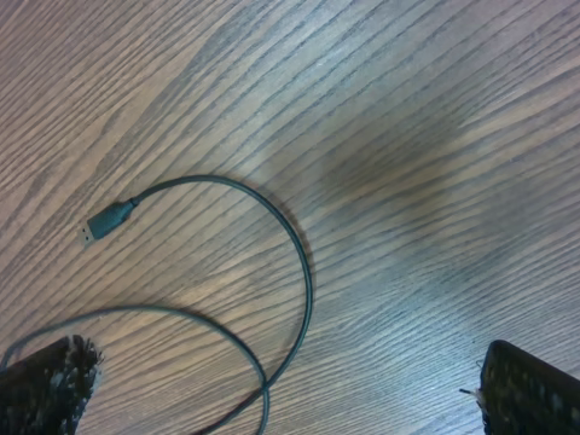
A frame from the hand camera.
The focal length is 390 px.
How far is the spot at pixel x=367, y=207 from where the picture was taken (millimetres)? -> Around 236 mm
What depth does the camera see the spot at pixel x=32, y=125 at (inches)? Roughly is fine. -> Around 10 in
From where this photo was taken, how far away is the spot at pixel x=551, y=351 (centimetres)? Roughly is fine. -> Around 24 cm
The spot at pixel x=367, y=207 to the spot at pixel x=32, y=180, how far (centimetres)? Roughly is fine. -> Around 23 cm
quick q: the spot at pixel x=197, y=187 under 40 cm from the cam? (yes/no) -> Yes
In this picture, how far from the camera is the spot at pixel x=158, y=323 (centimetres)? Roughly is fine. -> Around 29 cm
